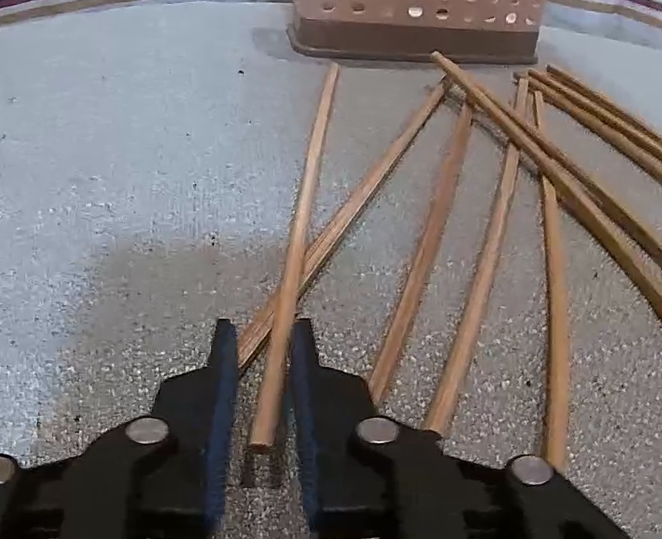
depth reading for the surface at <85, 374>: 13.0 centimetres
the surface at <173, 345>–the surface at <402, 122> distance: 16.4 centimetres
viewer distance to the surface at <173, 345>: 14.2 centimetres
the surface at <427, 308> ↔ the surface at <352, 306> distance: 2.5 centimetres
